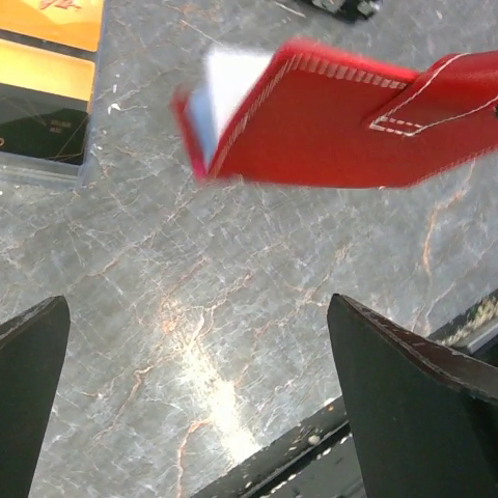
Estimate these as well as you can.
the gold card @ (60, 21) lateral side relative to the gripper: Left
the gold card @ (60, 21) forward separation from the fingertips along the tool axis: 30.8cm
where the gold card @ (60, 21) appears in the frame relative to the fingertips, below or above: Above
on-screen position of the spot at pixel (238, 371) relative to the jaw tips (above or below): Below
